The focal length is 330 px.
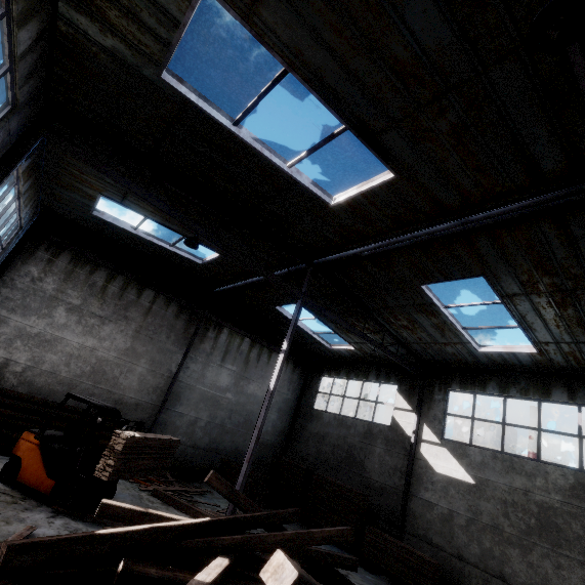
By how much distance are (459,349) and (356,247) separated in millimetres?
6621

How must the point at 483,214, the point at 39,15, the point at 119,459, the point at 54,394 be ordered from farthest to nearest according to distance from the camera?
1. the point at 54,394
2. the point at 119,459
3. the point at 483,214
4. the point at 39,15

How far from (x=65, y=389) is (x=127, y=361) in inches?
95.9

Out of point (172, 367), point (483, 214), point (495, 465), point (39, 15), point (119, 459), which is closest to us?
point (39, 15)

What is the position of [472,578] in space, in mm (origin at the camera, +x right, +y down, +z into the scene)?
(5851, 9262, 10574)

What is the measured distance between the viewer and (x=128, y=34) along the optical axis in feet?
17.2

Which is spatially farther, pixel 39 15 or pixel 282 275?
pixel 282 275

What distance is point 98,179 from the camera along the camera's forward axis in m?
9.75

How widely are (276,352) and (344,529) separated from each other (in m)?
13.9

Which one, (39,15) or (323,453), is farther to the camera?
(323,453)

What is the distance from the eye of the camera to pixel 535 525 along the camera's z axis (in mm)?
10050

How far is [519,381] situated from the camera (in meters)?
12.1

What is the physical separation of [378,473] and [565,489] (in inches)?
268

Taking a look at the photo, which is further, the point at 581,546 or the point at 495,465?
the point at 495,465

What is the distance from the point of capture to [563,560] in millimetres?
9267

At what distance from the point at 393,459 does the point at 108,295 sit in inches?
573

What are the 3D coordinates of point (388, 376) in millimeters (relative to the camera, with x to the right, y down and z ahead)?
(4907, 4273, 16570)

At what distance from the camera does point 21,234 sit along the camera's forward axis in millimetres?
12608

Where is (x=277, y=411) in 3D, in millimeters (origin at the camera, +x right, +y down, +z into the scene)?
(-884, 7033, 19477)

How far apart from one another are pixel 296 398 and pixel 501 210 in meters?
16.5

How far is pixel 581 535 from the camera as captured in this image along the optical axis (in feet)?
30.3

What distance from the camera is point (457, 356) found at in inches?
526

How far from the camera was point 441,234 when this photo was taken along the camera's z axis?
781 centimetres
